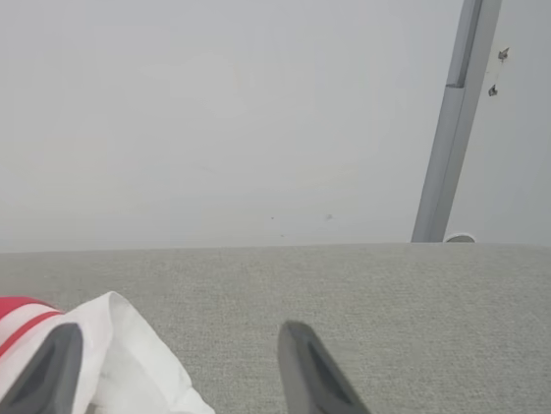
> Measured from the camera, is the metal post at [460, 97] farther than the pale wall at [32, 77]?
Yes
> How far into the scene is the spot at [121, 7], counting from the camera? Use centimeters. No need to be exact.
43
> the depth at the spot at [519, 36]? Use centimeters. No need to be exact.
58
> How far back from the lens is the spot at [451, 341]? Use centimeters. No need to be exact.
30
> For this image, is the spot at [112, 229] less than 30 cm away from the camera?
No
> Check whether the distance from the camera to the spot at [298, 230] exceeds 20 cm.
Yes
